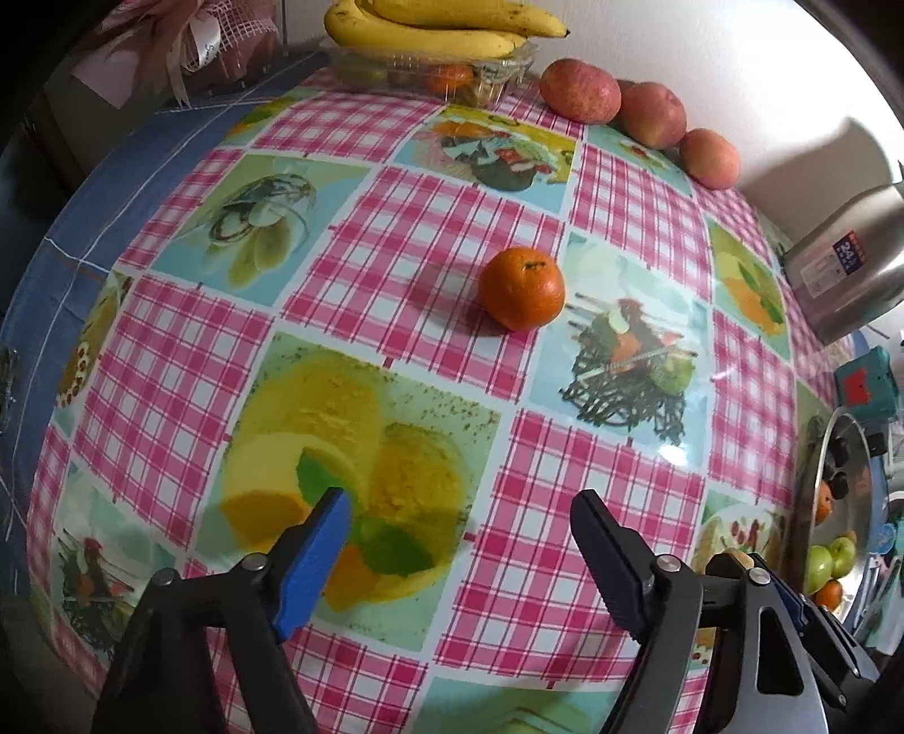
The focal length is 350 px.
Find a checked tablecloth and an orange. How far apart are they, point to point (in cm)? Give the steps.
Checked tablecloth: pixel (395, 237), depth ≈ 17.3 cm
Orange: pixel (522, 288), depth ≈ 13.9 cm
Difference in the image plane ≈ 7.4 cm
Depth difference = 17.3 − 13.9 = 3.4 cm
Distance = √(difference in the image plane² + depth difference²) = √(7.4² + 3.4²) = 8.1 cm
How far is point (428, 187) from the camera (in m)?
0.185
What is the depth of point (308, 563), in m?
0.076
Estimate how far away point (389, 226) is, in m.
0.174
